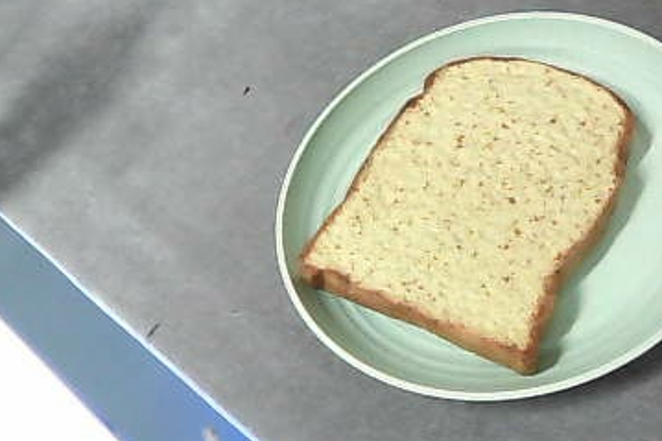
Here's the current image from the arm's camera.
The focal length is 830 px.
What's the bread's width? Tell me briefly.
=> It's about 4.3 inches across.
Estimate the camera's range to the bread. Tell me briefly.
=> It's roughly 14.8 inches from the lens.
